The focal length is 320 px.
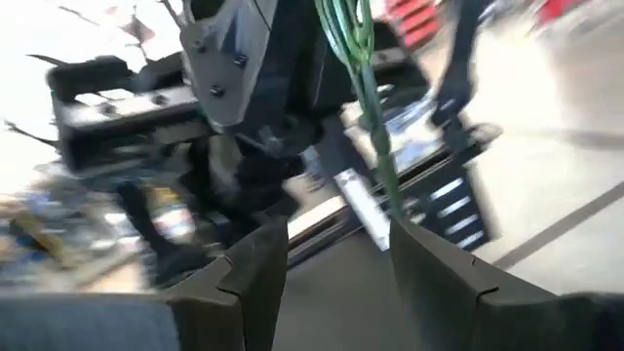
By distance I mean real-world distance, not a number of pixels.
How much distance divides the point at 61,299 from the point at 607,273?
1.594 metres

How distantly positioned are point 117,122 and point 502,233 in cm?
177.2

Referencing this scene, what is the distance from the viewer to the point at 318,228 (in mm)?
643

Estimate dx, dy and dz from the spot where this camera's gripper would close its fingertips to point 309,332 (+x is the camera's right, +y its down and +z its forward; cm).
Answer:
(-1.6, 19.4, 32.3)

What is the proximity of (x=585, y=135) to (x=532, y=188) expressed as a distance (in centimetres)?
59.4

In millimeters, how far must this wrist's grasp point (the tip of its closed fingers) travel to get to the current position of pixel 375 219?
441

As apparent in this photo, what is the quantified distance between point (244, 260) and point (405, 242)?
0.153ft

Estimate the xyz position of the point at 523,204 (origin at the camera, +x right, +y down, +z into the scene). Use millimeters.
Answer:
(1112, 139, 1667)

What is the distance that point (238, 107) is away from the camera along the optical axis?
144 millimetres

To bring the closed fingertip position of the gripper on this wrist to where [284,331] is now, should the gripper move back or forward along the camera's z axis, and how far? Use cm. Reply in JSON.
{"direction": "forward", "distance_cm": 35.3}

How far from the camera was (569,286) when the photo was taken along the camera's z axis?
1167 millimetres

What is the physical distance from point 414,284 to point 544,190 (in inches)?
78.45

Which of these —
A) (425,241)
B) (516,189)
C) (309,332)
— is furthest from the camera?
(516,189)

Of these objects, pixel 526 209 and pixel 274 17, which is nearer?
pixel 274 17

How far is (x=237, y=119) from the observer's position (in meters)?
0.143

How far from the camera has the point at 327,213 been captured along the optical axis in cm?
67.6

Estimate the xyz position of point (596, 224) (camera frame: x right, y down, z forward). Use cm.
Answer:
(120.8, 20.0, 133.8)

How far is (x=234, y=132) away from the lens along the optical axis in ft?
0.476

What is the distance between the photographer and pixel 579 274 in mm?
1189

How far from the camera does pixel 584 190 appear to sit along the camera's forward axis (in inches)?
60.40

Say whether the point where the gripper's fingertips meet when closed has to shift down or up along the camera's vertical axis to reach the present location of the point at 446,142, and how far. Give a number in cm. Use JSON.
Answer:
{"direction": "up", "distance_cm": 8.8}

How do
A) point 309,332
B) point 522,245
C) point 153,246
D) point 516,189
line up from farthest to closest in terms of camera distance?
point 516,189, point 522,245, point 153,246, point 309,332

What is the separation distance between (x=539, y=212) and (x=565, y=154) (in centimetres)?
57.4

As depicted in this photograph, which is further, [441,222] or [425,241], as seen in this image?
[441,222]

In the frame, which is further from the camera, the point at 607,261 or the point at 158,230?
the point at 607,261

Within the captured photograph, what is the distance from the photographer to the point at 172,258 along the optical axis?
0.583m

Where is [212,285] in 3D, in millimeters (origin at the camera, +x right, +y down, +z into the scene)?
(-20, 21, 60)
